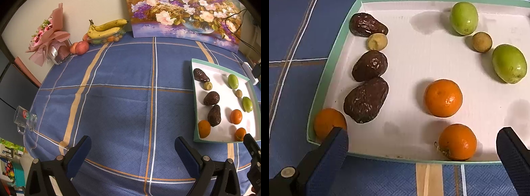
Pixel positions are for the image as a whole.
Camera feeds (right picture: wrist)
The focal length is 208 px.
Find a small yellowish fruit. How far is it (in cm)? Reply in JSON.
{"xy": [377, 42], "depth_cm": 25.6}
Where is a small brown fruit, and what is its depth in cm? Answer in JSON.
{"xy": [481, 42], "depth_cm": 24.7}
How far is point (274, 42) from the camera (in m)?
0.302
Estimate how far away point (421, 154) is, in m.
0.195
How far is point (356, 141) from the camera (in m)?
0.205
